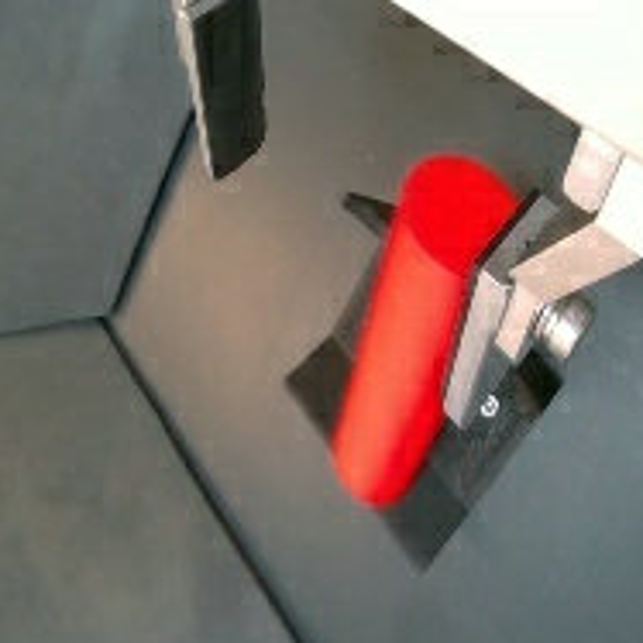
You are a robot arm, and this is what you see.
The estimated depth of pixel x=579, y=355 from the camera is 287 millimeters.
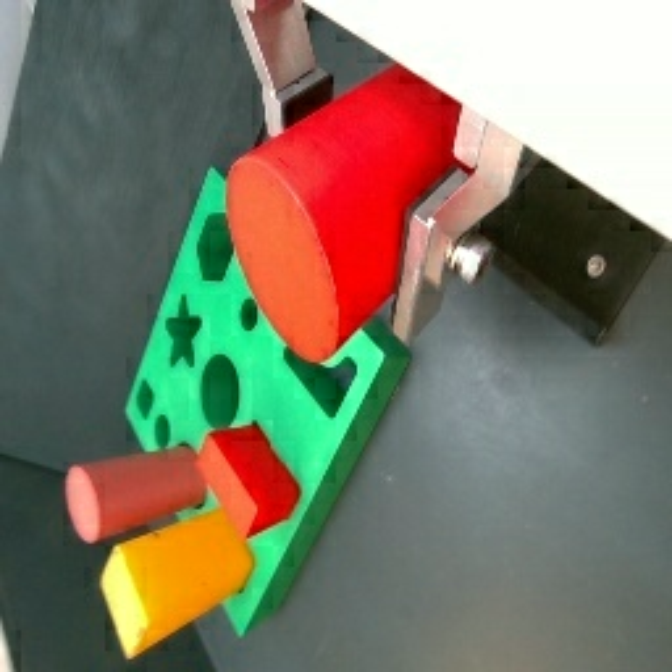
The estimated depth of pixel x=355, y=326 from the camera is 125 millimeters.
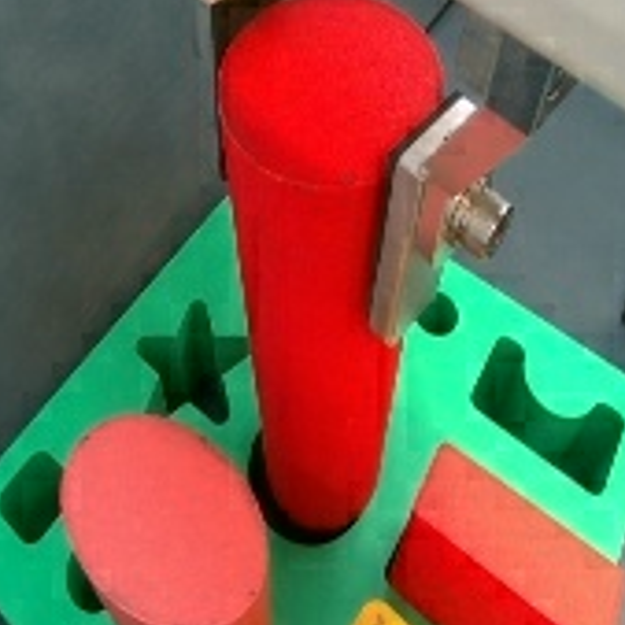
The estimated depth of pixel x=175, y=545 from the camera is 128 millimeters.
